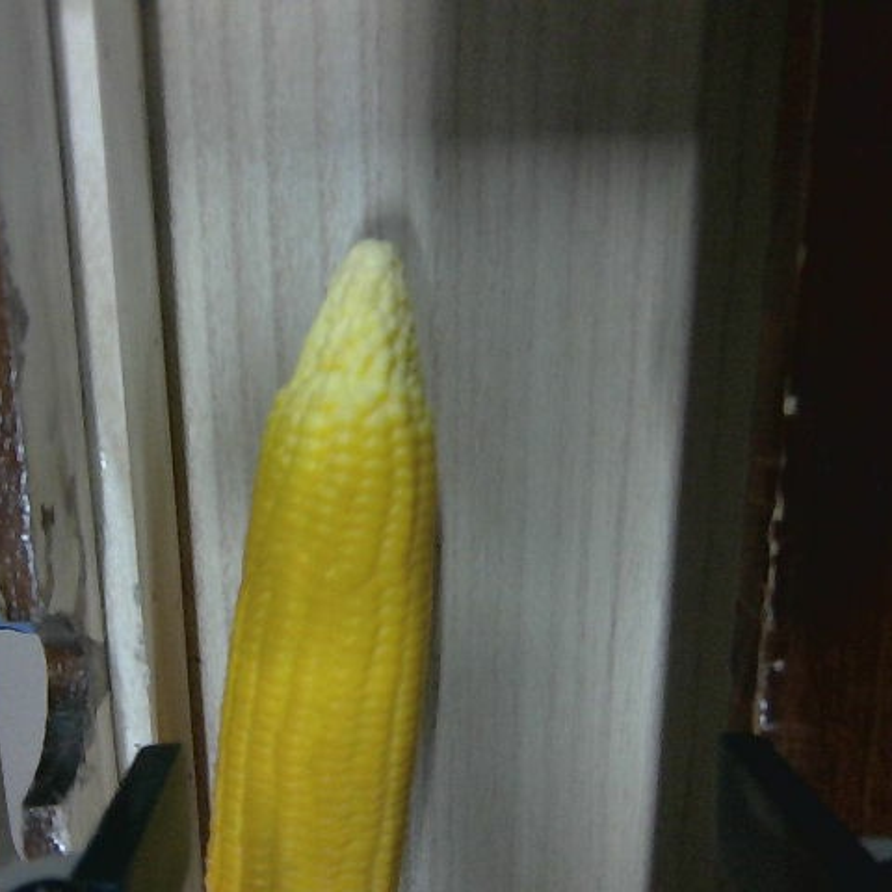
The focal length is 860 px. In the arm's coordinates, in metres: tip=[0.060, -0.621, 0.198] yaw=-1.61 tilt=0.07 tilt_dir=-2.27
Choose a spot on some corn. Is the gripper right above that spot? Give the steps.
Corn: pixel (337, 616)
Where the gripper would land: (420, 665)
Error right in the image ≈ -0.020 m
Error up in the image ≈ 0.015 m
Image right, in the arm's axes = (cos(yaw), sin(yaw)) = (cos(-1.61), sin(-1.61)) = (-0.039, -0.999)
Image up, in the arm's axes = (-sin(yaw), cos(yaw)) = (0.999, -0.039)
Move = error right * image right + error up * image up = -0.020 * (-0.039, -0.999) + 0.015 * (0.999, -0.039) = (0.016, 0.019) m
Goal = tip + move = (0.060, -0.621) + (0.016, 0.019) = (0.076, -0.602) m
Distance to move = sqrt(0.016^2 + 0.019^2) = 0.025 m
Lined up (within 0.02 m)? 0.025 >= 0.02, so no
